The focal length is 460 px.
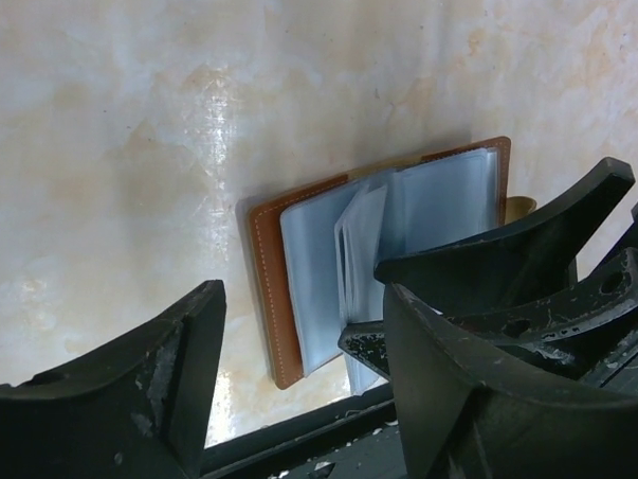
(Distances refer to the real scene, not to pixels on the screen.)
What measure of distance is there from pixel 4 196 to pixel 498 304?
216 millimetres

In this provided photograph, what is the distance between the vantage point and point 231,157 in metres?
0.189

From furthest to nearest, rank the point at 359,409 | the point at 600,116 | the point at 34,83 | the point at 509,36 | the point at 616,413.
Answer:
the point at 600,116, the point at 359,409, the point at 509,36, the point at 34,83, the point at 616,413

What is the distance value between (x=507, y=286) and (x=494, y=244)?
0.078ft

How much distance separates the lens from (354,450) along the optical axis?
30.1 centimetres

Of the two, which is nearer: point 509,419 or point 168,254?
point 509,419

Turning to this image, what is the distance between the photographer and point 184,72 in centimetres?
16.8

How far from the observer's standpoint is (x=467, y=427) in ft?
0.240

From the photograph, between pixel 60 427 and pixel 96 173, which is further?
pixel 96 173

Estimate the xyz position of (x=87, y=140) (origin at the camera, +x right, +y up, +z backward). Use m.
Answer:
(-0.081, 0.035, -0.157)

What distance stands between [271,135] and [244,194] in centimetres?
2.8

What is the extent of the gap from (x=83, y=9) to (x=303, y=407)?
21.8 cm

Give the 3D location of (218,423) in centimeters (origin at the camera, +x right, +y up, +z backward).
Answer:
(-5.1, -9.3, -23.0)

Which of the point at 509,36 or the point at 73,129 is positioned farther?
the point at 509,36

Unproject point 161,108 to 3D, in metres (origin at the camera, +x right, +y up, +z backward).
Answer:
(-0.059, 0.049, -0.168)

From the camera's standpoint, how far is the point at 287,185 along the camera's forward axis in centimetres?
20.9

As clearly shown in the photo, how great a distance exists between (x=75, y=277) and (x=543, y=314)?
0.547 feet

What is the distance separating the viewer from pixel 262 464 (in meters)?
0.262

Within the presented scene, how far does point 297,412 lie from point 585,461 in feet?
0.751

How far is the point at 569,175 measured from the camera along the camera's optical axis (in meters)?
0.346

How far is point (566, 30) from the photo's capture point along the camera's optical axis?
290 mm

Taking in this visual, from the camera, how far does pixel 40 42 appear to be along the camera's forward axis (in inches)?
5.52

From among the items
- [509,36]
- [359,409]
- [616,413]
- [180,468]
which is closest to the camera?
[616,413]
